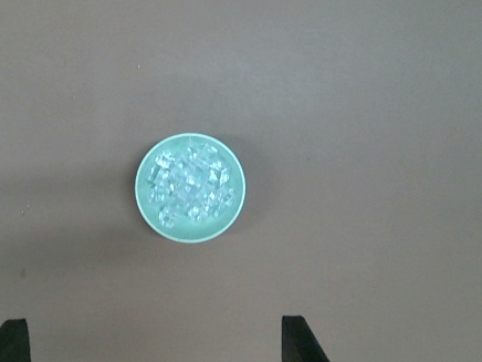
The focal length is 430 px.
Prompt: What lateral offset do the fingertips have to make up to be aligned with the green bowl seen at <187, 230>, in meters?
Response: right: 0.019

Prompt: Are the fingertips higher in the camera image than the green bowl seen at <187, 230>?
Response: no

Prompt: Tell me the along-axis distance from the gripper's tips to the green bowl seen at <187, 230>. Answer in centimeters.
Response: 37.6

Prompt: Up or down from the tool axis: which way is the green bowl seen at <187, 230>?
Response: down

